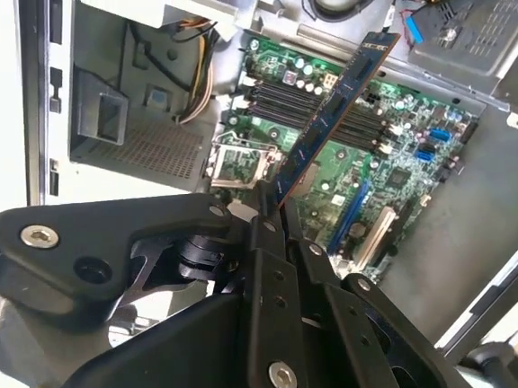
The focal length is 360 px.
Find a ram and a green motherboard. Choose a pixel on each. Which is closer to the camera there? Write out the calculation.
Ram: at (331, 108), depth ~ 14.1 cm
Green motherboard: at (405, 153), depth ~ 37.6 cm
Depths: 14.1 < 37.6
Closer: ram
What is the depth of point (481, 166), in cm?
34.5
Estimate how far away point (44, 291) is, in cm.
6.3
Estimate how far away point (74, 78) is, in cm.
19.5
